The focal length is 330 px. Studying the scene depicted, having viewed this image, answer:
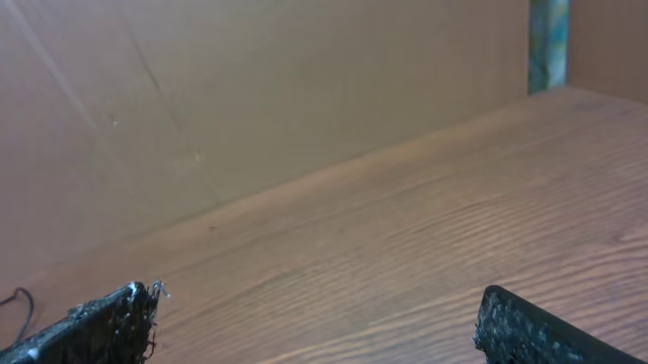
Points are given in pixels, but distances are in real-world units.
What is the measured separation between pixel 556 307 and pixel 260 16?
0.55 metres

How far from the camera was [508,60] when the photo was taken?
62.2cm

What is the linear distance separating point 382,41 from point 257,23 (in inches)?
8.49

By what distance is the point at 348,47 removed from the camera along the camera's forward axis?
0.57m

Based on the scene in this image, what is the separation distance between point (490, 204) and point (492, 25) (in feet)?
1.19

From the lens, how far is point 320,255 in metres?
0.45

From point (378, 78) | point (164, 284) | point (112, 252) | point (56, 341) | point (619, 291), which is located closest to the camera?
point (56, 341)

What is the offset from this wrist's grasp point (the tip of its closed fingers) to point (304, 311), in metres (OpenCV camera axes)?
(-0.019, 0.116, 0.280)

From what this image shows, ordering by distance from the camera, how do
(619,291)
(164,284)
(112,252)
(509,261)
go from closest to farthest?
(619,291) → (509,261) → (164,284) → (112,252)

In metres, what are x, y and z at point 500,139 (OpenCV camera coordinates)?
(0.303, -0.070, 0.551)

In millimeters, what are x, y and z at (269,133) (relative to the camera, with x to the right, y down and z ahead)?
(-97, -88, 622)

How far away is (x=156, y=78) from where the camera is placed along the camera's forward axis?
0.55 metres

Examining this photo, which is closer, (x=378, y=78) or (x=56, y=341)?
(x=56, y=341)

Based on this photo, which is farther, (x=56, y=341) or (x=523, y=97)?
(x=523, y=97)

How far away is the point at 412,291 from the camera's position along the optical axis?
35.3cm

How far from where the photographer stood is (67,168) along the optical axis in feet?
1.96

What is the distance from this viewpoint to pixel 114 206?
641 mm

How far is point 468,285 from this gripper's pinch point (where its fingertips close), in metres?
0.29

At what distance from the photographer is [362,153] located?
26.18 inches

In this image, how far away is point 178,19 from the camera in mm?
519

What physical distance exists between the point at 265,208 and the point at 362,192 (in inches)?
7.16

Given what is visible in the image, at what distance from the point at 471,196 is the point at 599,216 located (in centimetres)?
13.8

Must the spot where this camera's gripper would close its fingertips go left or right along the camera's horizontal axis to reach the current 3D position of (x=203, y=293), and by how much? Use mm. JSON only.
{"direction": "left", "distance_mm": 165}

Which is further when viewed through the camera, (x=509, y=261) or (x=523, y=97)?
(x=523, y=97)

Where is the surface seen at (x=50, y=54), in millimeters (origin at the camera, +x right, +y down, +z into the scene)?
(-430, -201, 516)

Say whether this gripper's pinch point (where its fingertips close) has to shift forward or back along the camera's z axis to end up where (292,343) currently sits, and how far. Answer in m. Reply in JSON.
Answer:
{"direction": "forward", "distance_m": 0.250}
